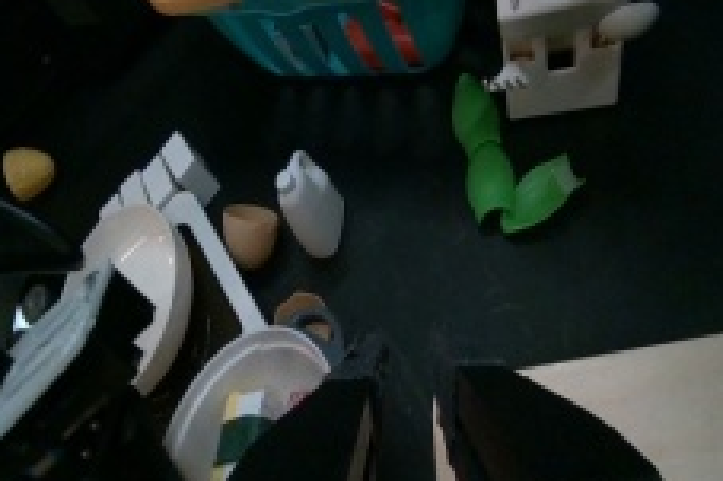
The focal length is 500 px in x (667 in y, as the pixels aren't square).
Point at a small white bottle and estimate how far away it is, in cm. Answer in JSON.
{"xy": [310, 202], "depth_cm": 34.8}
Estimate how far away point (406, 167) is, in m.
0.390
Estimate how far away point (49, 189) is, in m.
0.526
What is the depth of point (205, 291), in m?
0.373
